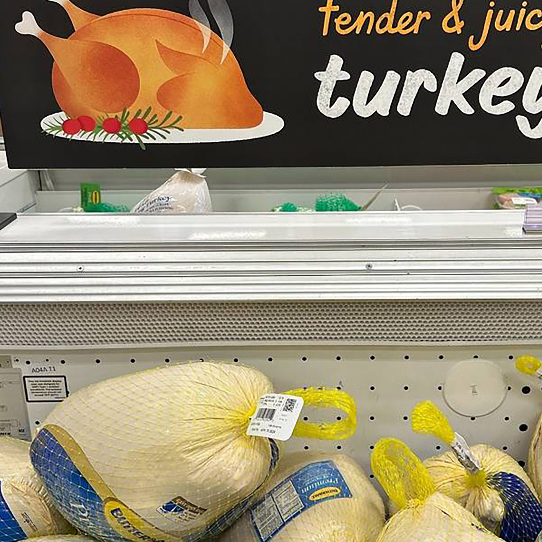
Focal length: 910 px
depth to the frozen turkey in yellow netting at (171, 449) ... 112.0 centimeters
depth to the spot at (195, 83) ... 133.4 centimeters
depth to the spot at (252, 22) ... 128.9 centimeters
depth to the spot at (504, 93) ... 130.2 centimeters
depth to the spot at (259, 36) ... 129.7 centimeters
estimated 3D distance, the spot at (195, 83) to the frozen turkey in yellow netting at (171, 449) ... 53.8 centimeters
